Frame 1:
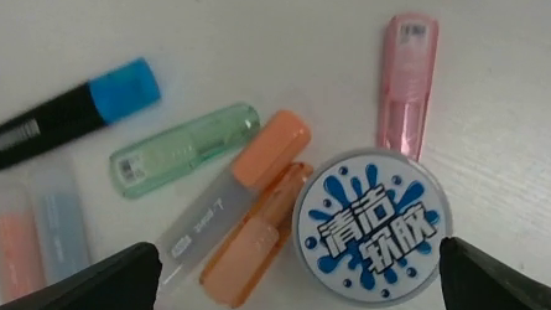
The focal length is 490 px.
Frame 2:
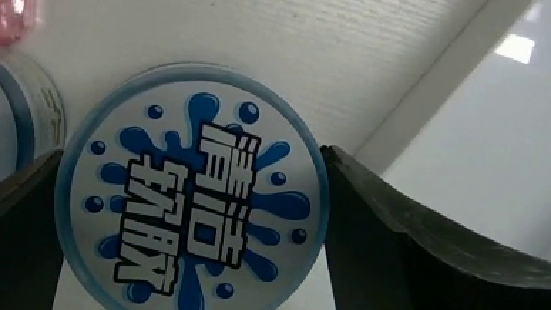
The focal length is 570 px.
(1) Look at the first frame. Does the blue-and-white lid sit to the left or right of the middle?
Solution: Right
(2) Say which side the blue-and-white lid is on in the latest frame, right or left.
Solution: Left
